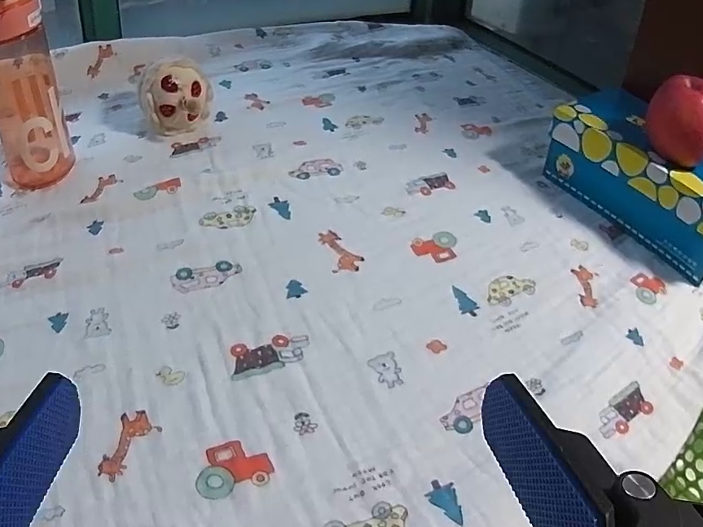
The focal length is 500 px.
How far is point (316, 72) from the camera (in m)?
0.690
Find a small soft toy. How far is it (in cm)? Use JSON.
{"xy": [176, 94], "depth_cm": 50.8}
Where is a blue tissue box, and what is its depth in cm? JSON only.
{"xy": [678, 212], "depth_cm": 35.2}
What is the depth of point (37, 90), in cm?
42.1
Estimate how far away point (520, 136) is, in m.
0.563
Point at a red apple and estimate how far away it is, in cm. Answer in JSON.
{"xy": [683, 120], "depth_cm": 33.3}
